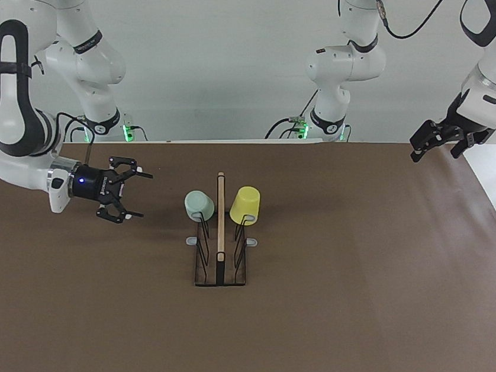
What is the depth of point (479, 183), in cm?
117.2
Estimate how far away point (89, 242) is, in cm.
101.5
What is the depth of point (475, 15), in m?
0.57
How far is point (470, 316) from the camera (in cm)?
91.0
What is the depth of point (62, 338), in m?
0.86
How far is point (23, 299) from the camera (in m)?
0.91
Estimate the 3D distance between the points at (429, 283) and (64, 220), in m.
1.02
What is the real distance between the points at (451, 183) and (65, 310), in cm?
120.8
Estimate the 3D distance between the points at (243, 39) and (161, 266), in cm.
113.4
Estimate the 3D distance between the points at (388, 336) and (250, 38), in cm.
131.1
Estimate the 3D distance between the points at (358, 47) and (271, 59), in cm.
66.2
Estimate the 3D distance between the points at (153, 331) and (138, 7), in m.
1.27
